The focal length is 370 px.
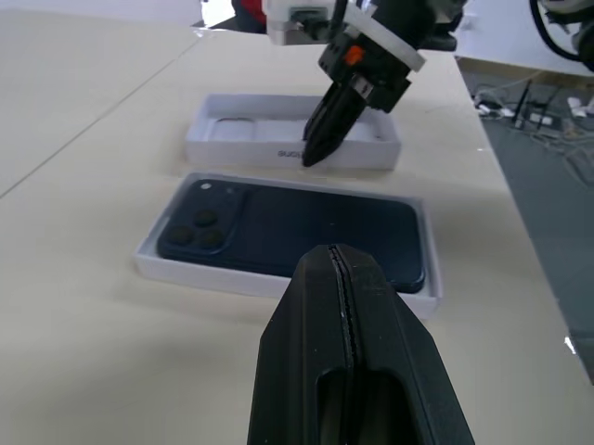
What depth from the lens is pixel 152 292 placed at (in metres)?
0.21

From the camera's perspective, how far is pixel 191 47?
54.2 centimetres

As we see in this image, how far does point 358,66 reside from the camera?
0.819ft

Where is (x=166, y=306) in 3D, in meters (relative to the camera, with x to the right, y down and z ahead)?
(-0.073, 0.046, 0.204)

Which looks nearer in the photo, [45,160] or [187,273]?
[187,273]

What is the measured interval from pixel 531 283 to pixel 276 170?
20.5cm

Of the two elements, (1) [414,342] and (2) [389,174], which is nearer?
(1) [414,342]

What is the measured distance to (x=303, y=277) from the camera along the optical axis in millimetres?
74

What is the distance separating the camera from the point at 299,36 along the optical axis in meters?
0.24

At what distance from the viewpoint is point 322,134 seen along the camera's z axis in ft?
0.93

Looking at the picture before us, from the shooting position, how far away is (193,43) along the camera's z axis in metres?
0.56

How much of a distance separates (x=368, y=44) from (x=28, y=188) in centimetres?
27.2

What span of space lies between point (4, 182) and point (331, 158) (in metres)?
0.26

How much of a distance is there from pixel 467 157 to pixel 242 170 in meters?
0.21

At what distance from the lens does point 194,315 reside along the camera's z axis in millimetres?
200

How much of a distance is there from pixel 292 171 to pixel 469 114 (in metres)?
0.24

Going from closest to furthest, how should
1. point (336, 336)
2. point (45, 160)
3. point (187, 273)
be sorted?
point (336, 336) → point (187, 273) → point (45, 160)

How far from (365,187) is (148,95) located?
0.27 metres

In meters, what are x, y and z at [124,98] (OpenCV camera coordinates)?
(-0.188, -0.137, 0.397)

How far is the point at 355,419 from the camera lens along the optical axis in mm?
62

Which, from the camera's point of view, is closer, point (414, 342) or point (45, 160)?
point (414, 342)

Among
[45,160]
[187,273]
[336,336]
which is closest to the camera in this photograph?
[336,336]

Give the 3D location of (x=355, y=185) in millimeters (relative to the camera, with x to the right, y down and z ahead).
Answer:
(48, -31, 302)
